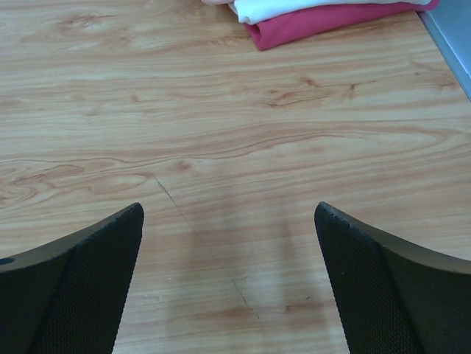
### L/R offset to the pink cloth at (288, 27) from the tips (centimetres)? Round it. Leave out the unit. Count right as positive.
5

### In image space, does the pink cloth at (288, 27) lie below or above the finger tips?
above

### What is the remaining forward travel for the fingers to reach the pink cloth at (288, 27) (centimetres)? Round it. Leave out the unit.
20

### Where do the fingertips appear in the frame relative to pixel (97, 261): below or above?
above

